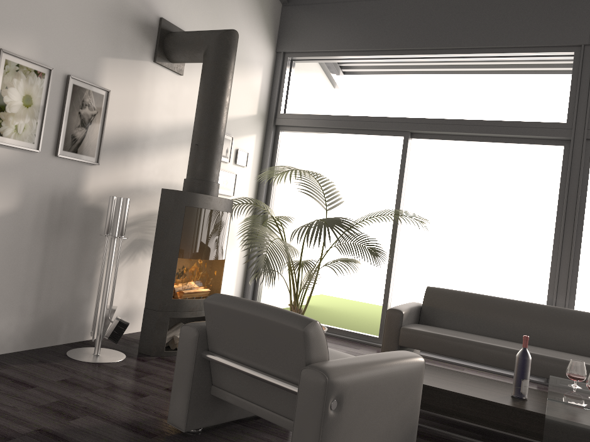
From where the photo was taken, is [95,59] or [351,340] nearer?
[95,59]

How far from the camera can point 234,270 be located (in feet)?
20.2

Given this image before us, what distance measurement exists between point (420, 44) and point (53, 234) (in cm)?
396

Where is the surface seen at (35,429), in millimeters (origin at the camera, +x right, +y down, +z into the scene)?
(-1193, 959, 2578)

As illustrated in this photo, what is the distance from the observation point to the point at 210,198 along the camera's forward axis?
4.32 m

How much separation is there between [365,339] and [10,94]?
4006 millimetres

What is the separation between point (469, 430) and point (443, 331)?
1.08 metres

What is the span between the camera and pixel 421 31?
18.6 ft

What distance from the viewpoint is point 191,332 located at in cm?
274

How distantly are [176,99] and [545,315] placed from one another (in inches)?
143

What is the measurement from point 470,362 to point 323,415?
11.9ft

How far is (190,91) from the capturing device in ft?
16.6

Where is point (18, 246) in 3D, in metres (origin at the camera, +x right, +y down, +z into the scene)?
(-1.83, 0.17, 3.66)

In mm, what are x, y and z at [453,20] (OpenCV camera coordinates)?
(1595, -2015, 5542)

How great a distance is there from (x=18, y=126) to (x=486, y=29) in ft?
14.1

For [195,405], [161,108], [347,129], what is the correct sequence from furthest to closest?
[347,129] → [161,108] → [195,405]

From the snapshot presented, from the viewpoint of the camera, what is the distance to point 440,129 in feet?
18.3

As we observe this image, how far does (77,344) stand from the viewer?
4157mm

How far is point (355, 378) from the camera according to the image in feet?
7.66

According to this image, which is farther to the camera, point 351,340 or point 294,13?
point 294,13

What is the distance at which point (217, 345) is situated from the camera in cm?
271

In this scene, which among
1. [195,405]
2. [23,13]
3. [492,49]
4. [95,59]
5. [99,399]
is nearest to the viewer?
[195,405]

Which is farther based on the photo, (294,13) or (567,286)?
(294,13)
